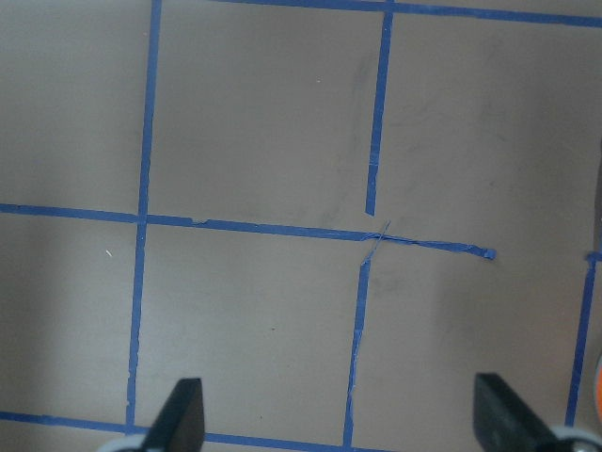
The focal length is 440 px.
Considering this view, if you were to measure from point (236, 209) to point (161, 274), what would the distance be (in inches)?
4.29

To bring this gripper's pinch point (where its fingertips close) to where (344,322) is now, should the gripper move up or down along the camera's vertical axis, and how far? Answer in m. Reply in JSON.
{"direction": "down", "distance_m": 0.044}

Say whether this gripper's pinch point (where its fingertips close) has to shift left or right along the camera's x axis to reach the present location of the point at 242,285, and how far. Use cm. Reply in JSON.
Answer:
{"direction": "left", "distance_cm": 7.7}

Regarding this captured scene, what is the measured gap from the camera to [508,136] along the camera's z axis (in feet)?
1.483

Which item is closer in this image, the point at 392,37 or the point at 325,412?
the point at 392,37

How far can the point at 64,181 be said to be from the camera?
1.551 ft

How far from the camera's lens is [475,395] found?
5.66 inches

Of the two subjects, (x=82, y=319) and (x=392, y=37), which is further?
(x=82, y=319)

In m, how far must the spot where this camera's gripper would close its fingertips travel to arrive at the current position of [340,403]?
0.345

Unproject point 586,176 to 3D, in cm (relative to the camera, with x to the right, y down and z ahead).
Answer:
(29.5, -5.3, 45.1)

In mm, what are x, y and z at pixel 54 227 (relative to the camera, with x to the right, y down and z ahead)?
(-271, -1, 476)

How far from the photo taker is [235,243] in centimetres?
47.0

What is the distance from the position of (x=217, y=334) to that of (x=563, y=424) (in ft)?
1.270

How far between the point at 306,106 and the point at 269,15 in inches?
3.98

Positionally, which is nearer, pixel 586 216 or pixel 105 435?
pixel 586 216

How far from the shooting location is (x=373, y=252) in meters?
0.465

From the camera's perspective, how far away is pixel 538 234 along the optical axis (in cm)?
45.7

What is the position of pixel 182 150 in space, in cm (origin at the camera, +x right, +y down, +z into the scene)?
(-12.7, -8.3, 46.6)

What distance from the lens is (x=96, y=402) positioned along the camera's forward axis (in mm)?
488

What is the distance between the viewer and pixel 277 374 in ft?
1.568

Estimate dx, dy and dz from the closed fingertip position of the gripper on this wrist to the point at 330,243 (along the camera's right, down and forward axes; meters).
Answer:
(0.018, -0.041, 0.306)

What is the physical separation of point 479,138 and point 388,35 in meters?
0.143

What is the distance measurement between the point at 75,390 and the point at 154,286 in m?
0.150

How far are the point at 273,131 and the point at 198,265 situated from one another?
6.48 inches

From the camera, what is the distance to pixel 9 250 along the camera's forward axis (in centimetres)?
48.0
